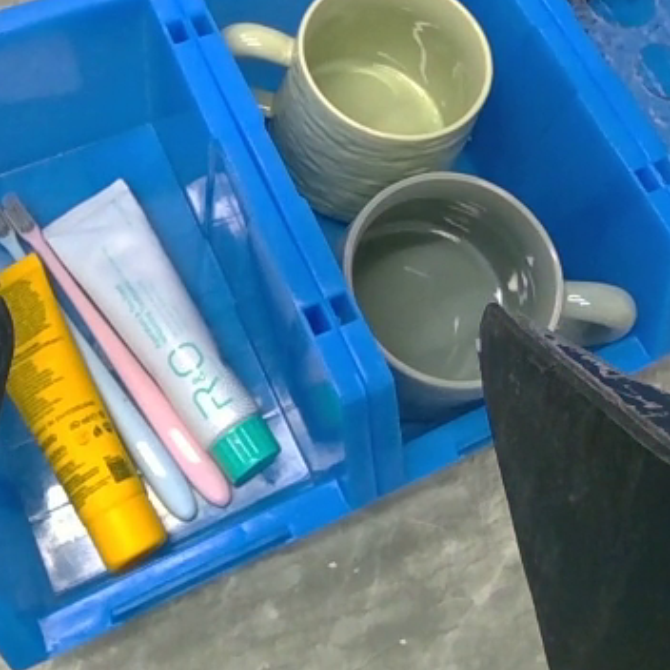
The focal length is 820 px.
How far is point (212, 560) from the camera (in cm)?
31.9
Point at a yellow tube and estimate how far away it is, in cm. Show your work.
Position in the image: (50, 381)
Opposite edges: (33, 435), (99, 399)
Span in the image = √((99 − 33)² + (435 − 399)²) = 75 px
Actual span ≈ 3.4 cm
Distance from the camera = focal length × actual span / span in the image = 820 × 3.4 / 75 = 37.2 cm
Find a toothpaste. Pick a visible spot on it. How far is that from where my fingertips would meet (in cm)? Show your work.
Where the fingertips would meet: at (241, 320), depth ≈ 14.9 cm
Toothpaste: at (101, 236), depth ≈ 39.7 cm
Forward = object depth − fingertip depth = 39.7 − 14.9 = 24.8 cm
Right of the fingertips ≈ -7.8 cm
Down from the fingertips ≈ -1.1 cm
Straight-line distance = √(forward² + right² + down²) = √(24.8² + (-7.8)² + (-1.1)²) = 26.0 cm
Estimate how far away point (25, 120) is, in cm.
39.6
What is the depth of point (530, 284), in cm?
35.3
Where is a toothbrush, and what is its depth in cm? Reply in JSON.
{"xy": [12, 219], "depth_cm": 41.2}
